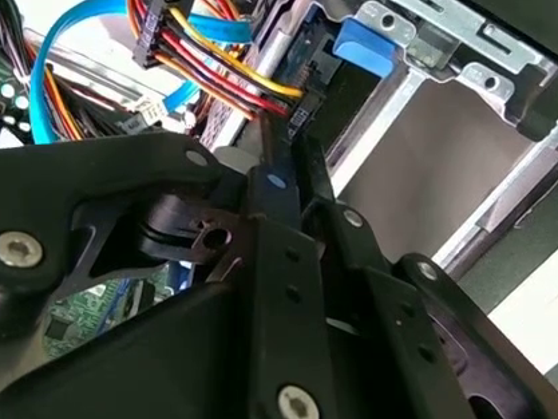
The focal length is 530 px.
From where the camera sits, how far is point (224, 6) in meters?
0.191

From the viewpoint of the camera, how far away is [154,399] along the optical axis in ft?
0.213

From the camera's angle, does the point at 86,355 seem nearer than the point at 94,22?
Yes

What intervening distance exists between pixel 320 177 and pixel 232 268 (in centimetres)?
5.1

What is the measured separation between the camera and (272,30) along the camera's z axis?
184 mm

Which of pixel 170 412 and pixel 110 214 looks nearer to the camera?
pixel 170 412

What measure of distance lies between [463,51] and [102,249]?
0.113 m

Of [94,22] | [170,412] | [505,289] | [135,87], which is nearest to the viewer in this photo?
[170,412]

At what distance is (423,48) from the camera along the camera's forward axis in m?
0.154

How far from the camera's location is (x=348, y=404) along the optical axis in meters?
0.080

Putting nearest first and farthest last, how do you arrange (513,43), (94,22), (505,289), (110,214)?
(110,214) < (513,43) < (505,289) < (94,22)

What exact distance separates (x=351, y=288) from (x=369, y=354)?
17 millimetres

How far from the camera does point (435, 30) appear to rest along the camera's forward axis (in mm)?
150

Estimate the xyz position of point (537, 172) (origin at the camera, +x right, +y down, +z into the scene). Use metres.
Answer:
(0.075, -0.011, 0.159)

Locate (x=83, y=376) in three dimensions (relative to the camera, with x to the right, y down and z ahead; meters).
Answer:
(-0.023, 0.020, 0.063)

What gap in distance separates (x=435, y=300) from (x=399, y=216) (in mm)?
143

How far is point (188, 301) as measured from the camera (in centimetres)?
8.2

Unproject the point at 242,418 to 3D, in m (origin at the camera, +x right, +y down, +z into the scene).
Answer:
(-0.004, 0.025, 0.063)

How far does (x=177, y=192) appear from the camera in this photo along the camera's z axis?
0.343 ft

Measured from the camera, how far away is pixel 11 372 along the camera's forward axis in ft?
0.220

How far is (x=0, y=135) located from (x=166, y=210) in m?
0.237

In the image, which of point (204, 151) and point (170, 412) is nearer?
point (170, 412)
